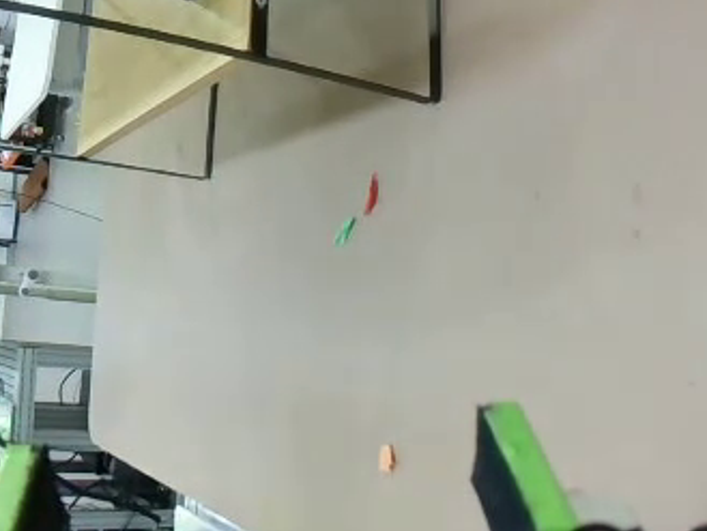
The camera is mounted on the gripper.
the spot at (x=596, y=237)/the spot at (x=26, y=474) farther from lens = the spot at (x=596, y=237)
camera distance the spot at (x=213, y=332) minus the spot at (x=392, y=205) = 23.8 centimetres
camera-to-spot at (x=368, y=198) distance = 63.1 centimetres
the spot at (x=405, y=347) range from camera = 57.8 centimetres
